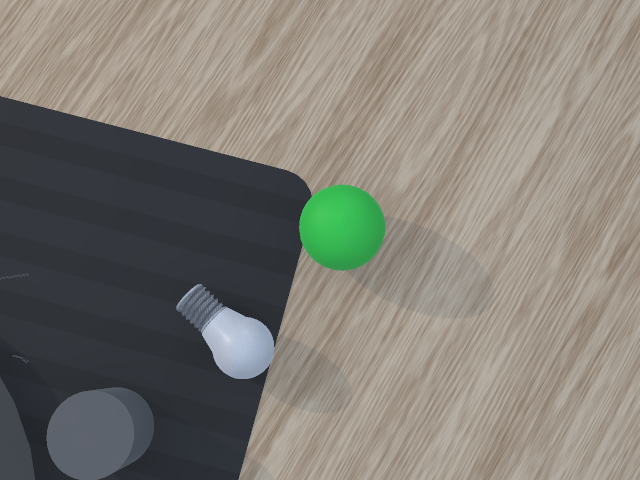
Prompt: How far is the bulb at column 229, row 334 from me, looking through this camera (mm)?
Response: ~318 mm.

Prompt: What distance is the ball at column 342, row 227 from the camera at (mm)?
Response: ~312 mm.

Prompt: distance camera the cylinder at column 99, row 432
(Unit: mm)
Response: ~300 mm.

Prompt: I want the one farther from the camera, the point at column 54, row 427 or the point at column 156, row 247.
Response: The point at column 156, row 247.

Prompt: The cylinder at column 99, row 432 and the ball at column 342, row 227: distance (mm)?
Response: ~134 mm.

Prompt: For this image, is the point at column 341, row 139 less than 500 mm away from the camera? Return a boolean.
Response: True

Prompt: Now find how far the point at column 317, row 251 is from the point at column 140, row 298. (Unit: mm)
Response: ~92 mm.

